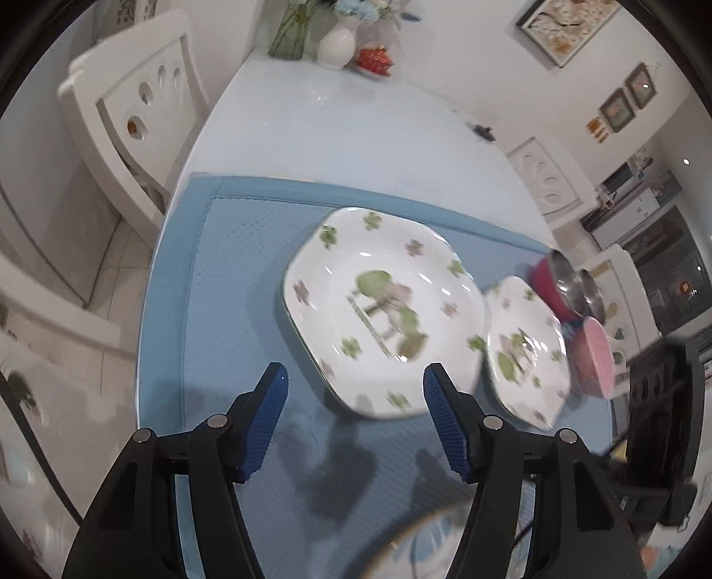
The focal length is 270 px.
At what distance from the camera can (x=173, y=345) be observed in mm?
168

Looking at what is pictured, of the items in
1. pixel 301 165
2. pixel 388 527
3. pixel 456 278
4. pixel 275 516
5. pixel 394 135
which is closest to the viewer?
pixel 275 516

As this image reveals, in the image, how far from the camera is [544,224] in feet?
1.835

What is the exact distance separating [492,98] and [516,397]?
0.971 metres

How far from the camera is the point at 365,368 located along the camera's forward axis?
0.211 m

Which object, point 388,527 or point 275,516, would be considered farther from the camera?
point 388,527

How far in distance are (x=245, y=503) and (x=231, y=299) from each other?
15.6cm

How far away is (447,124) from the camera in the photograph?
58.1 cm

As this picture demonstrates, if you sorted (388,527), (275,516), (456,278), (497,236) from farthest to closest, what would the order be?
(497,236) > (456,278) > (388,527) > (275,516)

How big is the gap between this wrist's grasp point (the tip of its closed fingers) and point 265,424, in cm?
5.5

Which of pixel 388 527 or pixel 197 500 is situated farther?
pixel 388 527

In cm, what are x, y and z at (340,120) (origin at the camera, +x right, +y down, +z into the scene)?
(-2.1, -30.0, 39.2)

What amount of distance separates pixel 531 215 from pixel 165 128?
75.0 centimetres

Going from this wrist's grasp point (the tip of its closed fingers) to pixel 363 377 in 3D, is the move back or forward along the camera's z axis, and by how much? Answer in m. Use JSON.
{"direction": "forward", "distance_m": 0.074}

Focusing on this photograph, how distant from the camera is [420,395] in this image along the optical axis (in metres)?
0.203

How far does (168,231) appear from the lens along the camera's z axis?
7.79 inches

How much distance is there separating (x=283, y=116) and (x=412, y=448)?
0.461 meters

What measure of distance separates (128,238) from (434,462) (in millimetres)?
1303

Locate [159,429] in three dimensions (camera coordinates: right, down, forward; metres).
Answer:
(-0.134, 0.091, 0.140)

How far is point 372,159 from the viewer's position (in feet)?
1.196

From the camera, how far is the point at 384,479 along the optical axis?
18.5 cm

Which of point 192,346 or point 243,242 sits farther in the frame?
point 243,242

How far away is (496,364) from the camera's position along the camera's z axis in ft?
0.904

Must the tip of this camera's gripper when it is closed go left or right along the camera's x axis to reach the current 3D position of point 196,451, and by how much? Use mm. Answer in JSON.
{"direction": "left", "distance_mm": 43}

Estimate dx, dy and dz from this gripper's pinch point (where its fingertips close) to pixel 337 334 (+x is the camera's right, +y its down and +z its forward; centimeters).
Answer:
(-1.2, -0.6, 8.9)

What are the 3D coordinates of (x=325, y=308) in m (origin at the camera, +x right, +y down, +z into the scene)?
(-0.022, 0.008, 0.225)

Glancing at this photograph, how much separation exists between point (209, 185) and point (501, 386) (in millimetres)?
364
